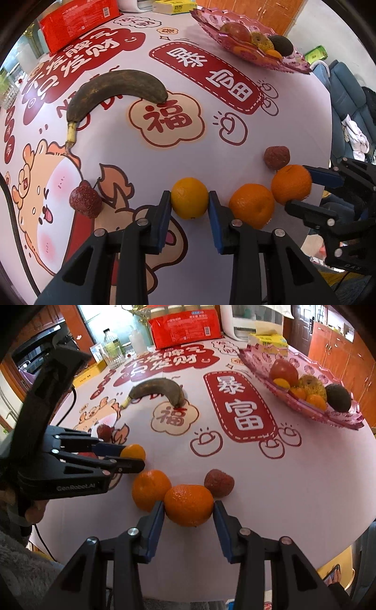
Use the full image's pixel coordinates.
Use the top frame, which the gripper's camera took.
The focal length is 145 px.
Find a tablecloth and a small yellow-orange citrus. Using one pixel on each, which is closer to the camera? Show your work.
Tablecloth: pixel (164, 162), depth ≈ 14.4 cm
Small yellow-orange citrus: pixel (189, 200), depth ≈ 10.5 cm
Depths: 10.5 < 14.4
Closer: small yellow-orange citrus
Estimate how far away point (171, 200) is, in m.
0.111
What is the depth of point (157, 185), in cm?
13.6
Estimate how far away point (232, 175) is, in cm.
14.9
